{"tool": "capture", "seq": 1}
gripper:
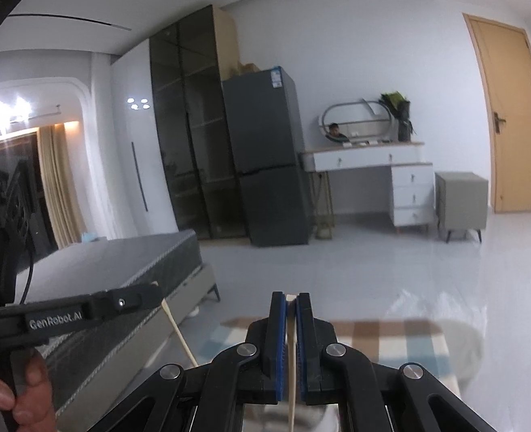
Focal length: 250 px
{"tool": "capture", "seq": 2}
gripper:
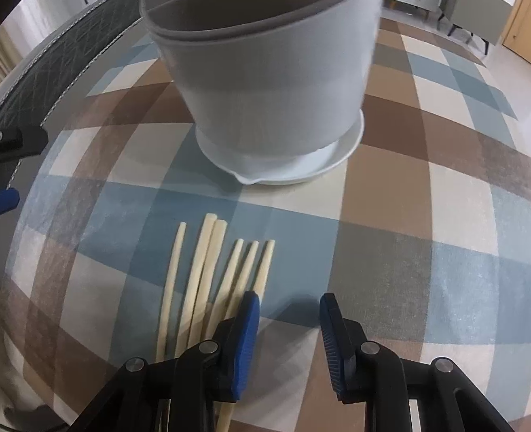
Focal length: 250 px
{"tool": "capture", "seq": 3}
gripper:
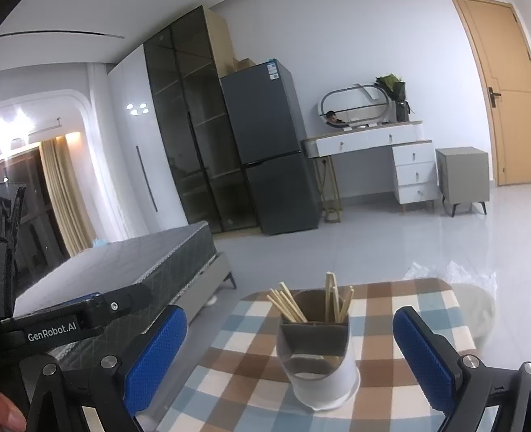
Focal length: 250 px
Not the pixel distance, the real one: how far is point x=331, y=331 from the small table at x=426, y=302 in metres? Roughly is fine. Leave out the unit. 0.3
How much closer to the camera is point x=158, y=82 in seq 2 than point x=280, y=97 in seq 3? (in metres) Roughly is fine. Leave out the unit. 1.5
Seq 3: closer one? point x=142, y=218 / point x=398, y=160 point x=398, y=160
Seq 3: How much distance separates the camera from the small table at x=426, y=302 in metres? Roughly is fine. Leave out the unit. 0.5
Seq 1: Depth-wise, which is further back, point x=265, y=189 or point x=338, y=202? point x=338, y=202
